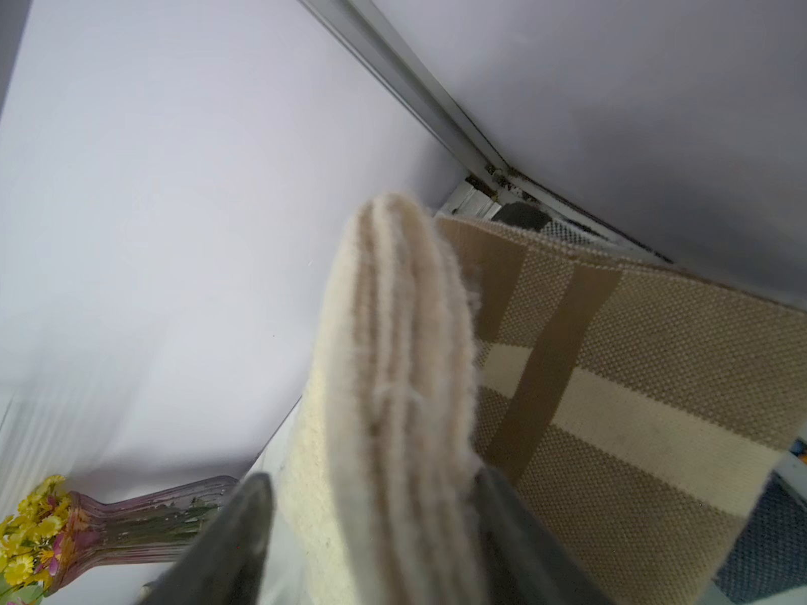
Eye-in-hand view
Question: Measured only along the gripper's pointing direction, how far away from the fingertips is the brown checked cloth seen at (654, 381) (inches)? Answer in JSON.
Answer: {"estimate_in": 2.6}

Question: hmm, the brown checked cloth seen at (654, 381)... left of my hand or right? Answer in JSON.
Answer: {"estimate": "right"}

